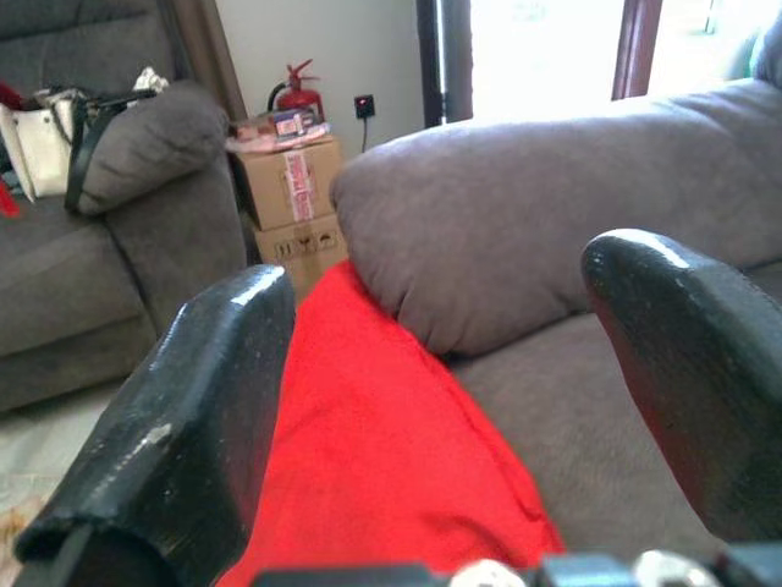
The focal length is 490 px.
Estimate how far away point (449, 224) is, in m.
0.419
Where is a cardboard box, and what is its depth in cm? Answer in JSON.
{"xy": [288, 182], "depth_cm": 112.6}
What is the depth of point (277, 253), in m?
1.187
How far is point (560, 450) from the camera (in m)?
0.325
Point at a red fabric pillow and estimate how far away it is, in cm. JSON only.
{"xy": [392, 470], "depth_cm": 31.4}
